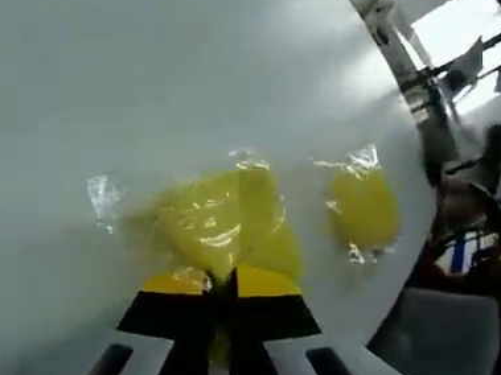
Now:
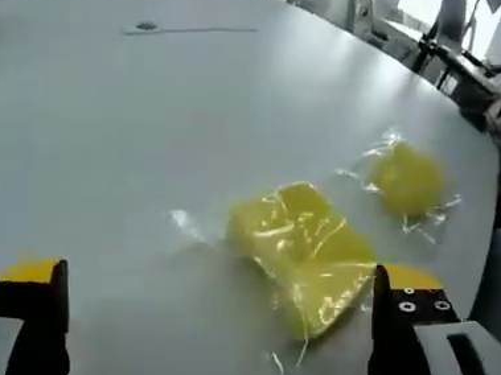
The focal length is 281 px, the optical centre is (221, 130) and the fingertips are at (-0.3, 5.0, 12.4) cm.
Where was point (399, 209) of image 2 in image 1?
[348, 236]
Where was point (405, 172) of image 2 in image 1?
[368, 201]
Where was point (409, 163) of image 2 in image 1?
[374, 195]
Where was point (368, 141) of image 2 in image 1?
[341, 147]
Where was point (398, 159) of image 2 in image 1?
[367, 185]
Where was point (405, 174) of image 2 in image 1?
[367, 204]
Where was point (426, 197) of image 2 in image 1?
[375, 235]
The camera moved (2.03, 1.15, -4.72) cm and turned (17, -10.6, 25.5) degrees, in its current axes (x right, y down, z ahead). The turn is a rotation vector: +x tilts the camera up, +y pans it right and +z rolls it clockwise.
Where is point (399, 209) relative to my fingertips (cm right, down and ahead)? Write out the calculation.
Match in image 1: (348, 236)
Lens distortion: too large to triangulate
Depth ≈ 21.8 cm
Right of the camera ≈ 16.8 cm
Down from the camera ≈ 7.4 cm
Offset = (right, down, depth) - fingertips = (16.8, 7.4, 21.8) - (-0.3, 5.0, 12.4) = (17.1, 2.4, 9.4) cm
Is that point where the fingertips would close? no
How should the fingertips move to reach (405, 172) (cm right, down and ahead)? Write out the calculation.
Match in image 1: (368, 201)
Lens distortion: too large to triangulate
Depth ≈ 21.8 cm
Right of the camera ≈ 17.1 cm
Down from the camera ≈ 3.8 cm
Offset = (right, down, depth) - fingertips = (17.1, 3.8, 21.8) - (-0.3, 5.0, 12.4) = (17.4, -1.2, 9.4) cm
Is that point where the fingertips would close? no
